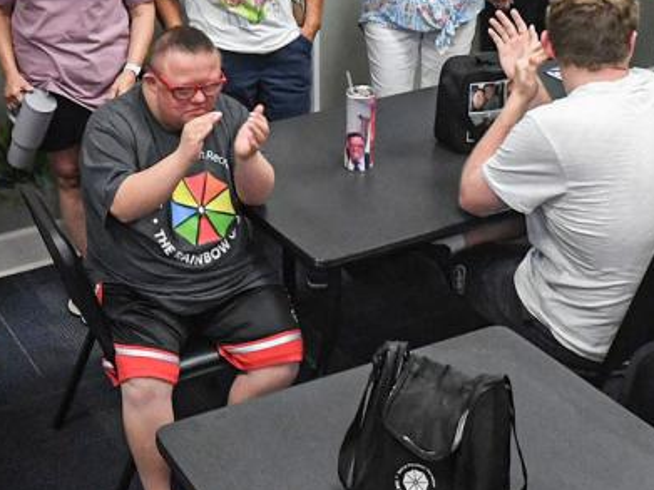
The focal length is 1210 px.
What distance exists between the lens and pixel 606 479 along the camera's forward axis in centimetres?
204

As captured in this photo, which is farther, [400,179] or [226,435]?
[400,179]

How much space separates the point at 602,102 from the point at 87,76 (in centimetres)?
180

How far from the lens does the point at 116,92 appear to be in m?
3.95

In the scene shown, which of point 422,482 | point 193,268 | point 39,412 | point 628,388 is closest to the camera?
point 422,482

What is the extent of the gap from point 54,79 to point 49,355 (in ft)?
2.99

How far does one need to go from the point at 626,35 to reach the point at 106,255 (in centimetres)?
131

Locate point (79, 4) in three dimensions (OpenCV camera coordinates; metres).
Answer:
(-0.80, -0.78, 3.83)

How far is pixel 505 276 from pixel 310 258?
24.6 inches

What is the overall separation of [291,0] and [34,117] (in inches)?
42.2

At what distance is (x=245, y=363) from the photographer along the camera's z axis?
2984 mm

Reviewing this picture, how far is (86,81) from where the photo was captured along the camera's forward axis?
154 inches

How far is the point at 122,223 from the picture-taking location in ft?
9.48

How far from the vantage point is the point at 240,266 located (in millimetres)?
3000

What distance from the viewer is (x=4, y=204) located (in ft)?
14.4

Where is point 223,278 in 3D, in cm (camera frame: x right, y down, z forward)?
(-26, 8, 297)

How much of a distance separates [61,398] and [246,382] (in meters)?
0.90

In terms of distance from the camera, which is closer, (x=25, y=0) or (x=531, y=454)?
(x=531, y=454)

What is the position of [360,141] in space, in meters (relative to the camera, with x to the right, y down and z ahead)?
(0.08, -0.27, 3.24)

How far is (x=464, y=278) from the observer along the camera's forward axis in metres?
3.30

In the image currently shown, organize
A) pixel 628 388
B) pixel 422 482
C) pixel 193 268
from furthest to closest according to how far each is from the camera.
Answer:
1. pixel 193 268
2. pixel 628 388
3. pixel 422 482

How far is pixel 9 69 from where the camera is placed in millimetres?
3897
